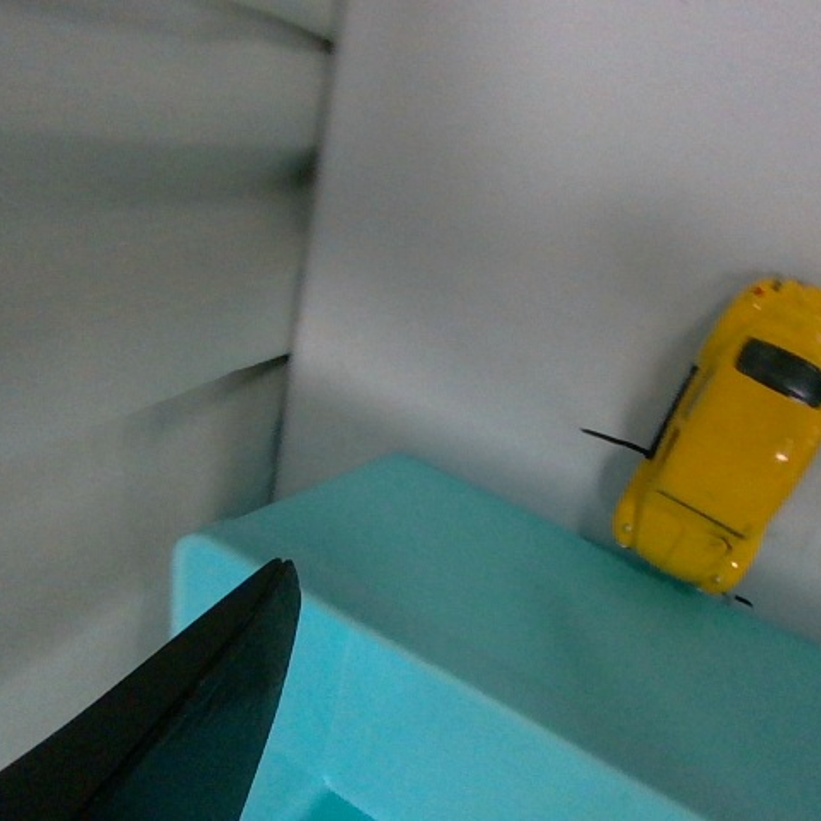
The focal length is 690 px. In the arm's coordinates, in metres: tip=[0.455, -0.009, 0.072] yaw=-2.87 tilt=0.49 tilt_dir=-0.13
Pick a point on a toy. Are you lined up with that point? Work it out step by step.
Toy: pixel (741, 437)
Where the gripper would land: (698, 386)
Offset right in the picture: about 0.014 m
Offset up in the picture: about -0.012 m
Picture right, in the arm's axes = (cos(yaw), sin(yaw)) = (cos(-2.87), sin(-2.87)) = (-0.963, -0.268)
Picture up, in the arm's axes = (-sin(yaw), cos(yaw)) = (0.268, -0.963)
Move = offset right * picture right + offset up * picture up = 0.014 * (-0.963, -0.268) + (-0.012) * (0.268, -0.963) = (-0.017, 0.008) m
New position = tip + move = (0.455, -0.009) + (-0.017, 0.008) = (0.438, -0.001) m
Distance to move = sqrt((-0.017)^2 + 0.008^2) = 0.019 m
Lined up (within 0.02 m)? 0.019 < 0.02, so yes
